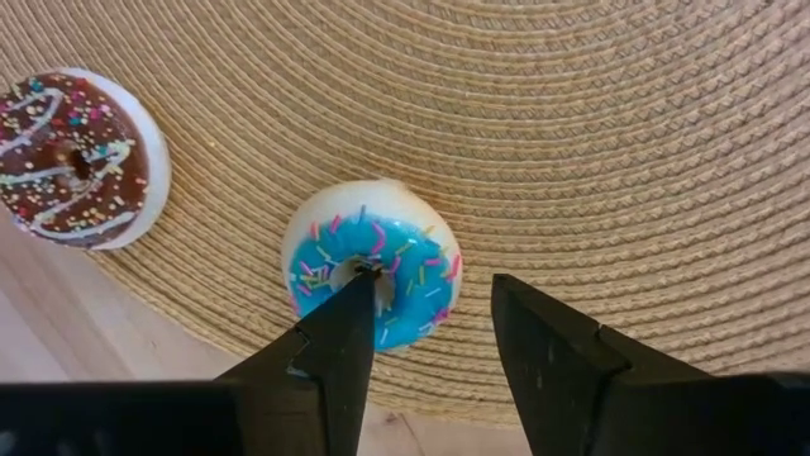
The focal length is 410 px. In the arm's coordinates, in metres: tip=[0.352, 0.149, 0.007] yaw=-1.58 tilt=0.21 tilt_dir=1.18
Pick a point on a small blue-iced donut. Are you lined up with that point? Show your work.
Small blue-iced donut: pixel (405, 291)
Going straight down, the gripper lands at: (443, 296)
Error right in the picture ≈ -0.009 m
Error up in the picture ≈ 0.004 m
Picture right, in the arm's axes = (cos(yaw), sin(yaw)) = (cos(-1.58), sin(-1.58)) = (-0.009, -1.000)
Picture up, in the arm's axes = (-sin(yaw), cos(yaw)) = (1.000, -0.009)
Move = error right × picture right + error up × picture up = -0.009 × (-0.009, -1.000) + 0.004 × (1.000, -0.009) = (0.004, 0.009) m
New position = tip + move = (0.352, 0.149) + (0.004, 0.009) = (0.356, 0.158) m
Distance to move = √(0.004² + 0.009²) = 0.010 m
Lined up (within 0.02 m)? 0.010 < 0.02, so yes
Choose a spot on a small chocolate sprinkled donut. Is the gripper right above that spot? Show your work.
Small chocolate sprinkled donut: pixel (79, 160)
Going straight down, the gripper lands at: (443, 296)
Error right in the picture ≈ -0.100 m
Error up in the picture ≈ 0.034 m
Picture right, in the arm's axes = (cos(yaw), sin(yaw)) = (cos(-1.58), sin(-1.58)) = (-0.009, -1.000)
Picture up, in the arm's axes = (-sin(yaw), cos(yaw)) = (1.000, -0.009)
Move = error right × picture right + error up × picture up = -0.100 × (-0.009, -1.000) + 0.034 × (1.000, -0.009) = (0.035, 0.100) m
New position = tip + move = (0.352, 0.149) + (0.035, 0.100) = (0.387, 0.249) m
Distance to move = √(0.035² + 0.100²) = 0.106 m
Lined up (within 0.02 m)? 0.106 ≥ 0.02, so no
